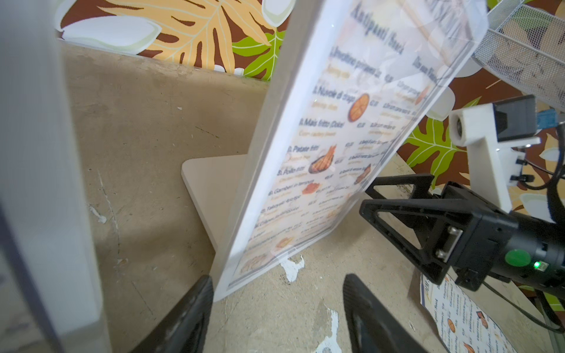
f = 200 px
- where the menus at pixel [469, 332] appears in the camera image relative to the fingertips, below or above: Below.
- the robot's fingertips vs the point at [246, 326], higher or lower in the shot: Higher.
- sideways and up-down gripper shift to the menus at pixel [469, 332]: 270 mm right, 229 mm down.
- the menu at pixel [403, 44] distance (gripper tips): 123 mm.
